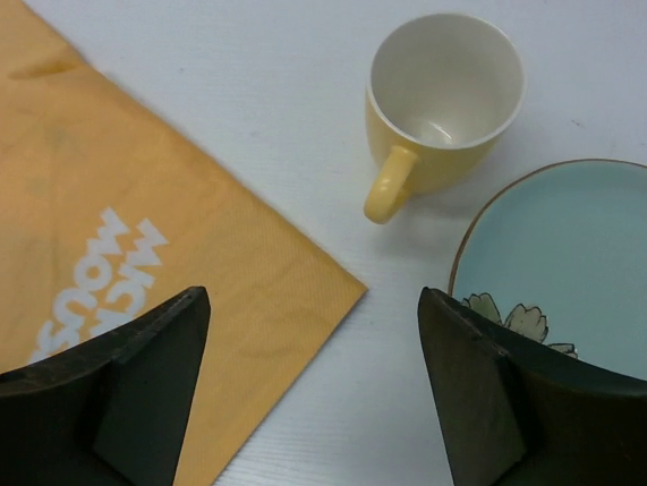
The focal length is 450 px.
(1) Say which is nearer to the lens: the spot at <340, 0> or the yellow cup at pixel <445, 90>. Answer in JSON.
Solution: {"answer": "yellow cup at pixel <445, 90>"}
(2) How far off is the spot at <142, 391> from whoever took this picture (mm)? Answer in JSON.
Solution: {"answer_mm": 94}
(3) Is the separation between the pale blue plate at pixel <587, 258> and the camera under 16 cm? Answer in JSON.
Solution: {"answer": false}
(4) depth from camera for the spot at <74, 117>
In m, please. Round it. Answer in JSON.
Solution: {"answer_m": 0.34}
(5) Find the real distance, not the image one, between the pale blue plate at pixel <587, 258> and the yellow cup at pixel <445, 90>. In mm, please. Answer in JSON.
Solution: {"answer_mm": 143}
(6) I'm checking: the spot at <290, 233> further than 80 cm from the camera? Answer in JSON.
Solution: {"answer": false}
